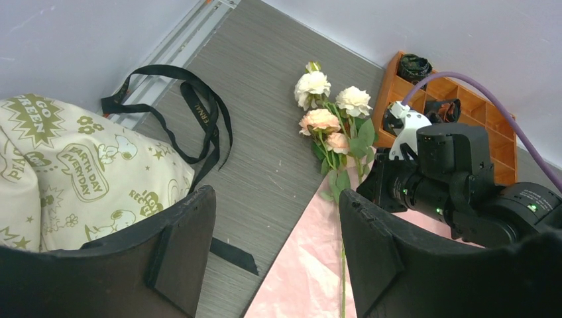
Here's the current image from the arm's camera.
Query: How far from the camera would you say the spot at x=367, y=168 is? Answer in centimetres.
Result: approx. 54.4 centimetres
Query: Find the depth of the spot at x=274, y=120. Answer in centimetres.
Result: approx. 56.0 centimetres
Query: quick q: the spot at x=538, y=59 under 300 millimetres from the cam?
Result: no
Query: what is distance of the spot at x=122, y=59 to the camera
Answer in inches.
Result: approx. 20.0 inches
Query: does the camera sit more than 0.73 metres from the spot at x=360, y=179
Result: no
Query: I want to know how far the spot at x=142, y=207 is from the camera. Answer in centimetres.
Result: approx. 35.5 centimetres
